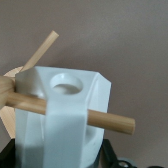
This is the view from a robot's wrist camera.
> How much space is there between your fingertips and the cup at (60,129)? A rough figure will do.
8cm.
